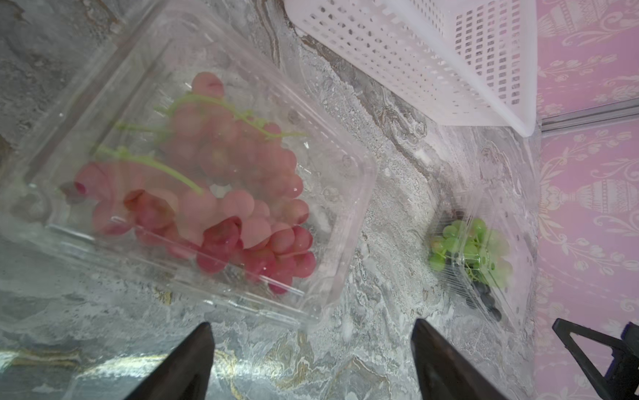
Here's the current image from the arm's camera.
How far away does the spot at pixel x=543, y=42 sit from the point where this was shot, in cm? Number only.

52.8

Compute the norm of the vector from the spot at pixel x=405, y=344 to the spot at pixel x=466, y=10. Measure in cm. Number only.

46.7

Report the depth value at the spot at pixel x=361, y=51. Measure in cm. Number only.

23.3

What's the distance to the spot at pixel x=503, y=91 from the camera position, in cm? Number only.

33.6

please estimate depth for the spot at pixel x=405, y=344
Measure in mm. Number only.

311

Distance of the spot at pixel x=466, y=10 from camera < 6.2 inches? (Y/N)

N

